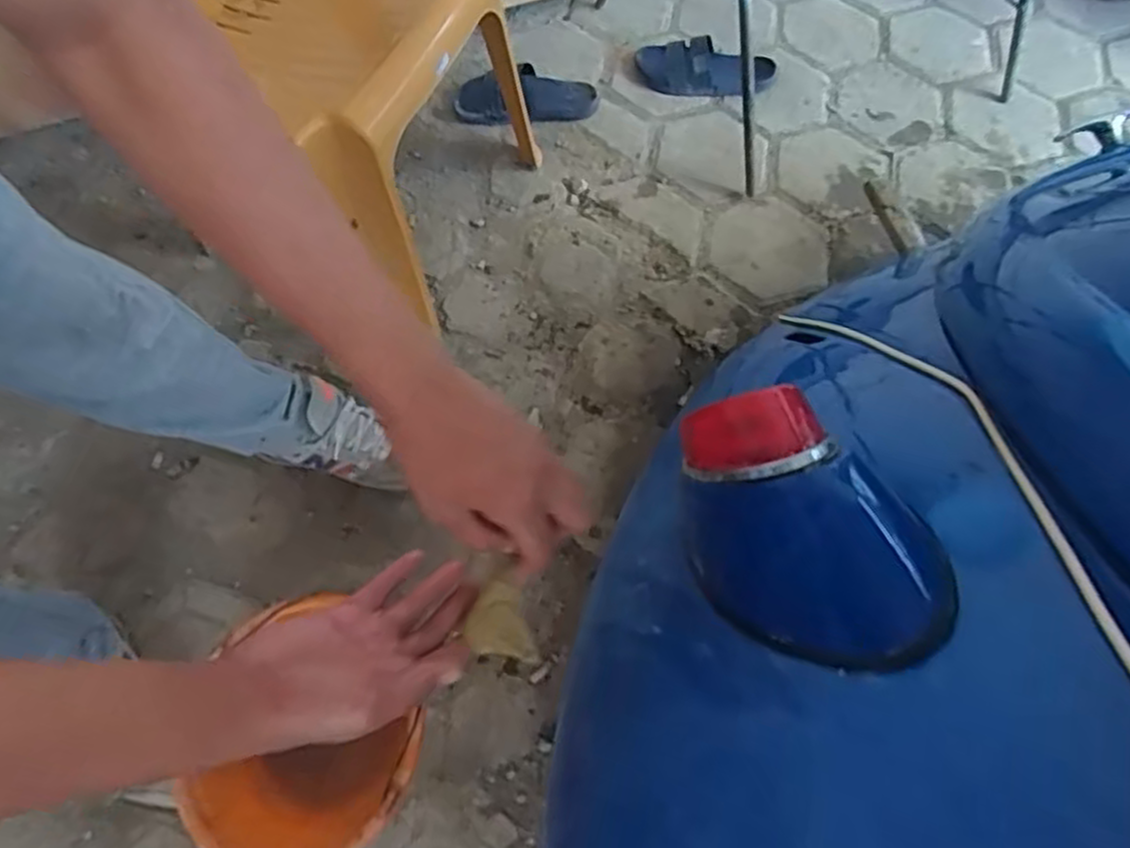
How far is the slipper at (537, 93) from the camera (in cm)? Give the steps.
Opposite edges: (453, 98), (597, 91)
Physical size across the line of sight: about 25.8 cm
Apparent size = sqrt((597 - 453)^2 + (98 - 91)^2) = 144 px
Focal length: about 740 px
Depth = focal length * physical size / apparent size = 740 * 25.8 / 144 = 132.6 cm
